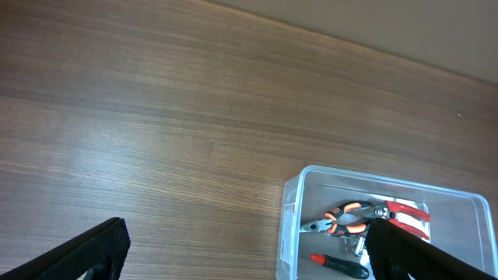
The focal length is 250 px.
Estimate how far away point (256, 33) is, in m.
0.50
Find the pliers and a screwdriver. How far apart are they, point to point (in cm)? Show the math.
Pliers: pixel (360, 208), depth ≈ 43.4 cm
Screwdriver: pixel (352, 268), depth ≈ 40.4 cm
Difference across the image ≈ 9.3 cm
Depth difference = 43.4 - 40.4 = 3.0 cm
Straight-line distance = √(difference across the image² + depth difference²) = √(9.3² + 3.0²) = 9.8 cm
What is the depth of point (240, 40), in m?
0.49
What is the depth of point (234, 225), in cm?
40.0
